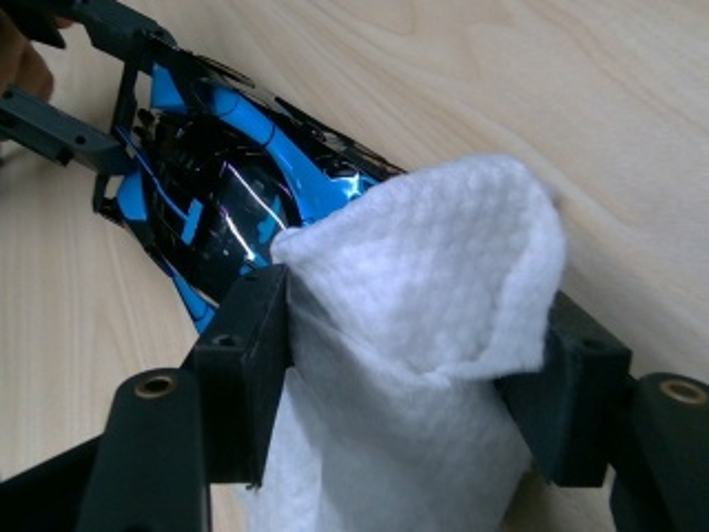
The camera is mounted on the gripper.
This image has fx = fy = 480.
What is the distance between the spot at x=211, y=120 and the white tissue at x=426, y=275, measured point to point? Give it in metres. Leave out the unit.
0.097
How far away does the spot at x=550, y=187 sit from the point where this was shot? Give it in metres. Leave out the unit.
0.128
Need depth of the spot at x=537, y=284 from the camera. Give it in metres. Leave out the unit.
0.082
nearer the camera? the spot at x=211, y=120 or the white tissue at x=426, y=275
white tissue at x=426, y=275
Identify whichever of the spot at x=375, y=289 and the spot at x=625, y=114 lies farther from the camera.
spot at x=625, y=114
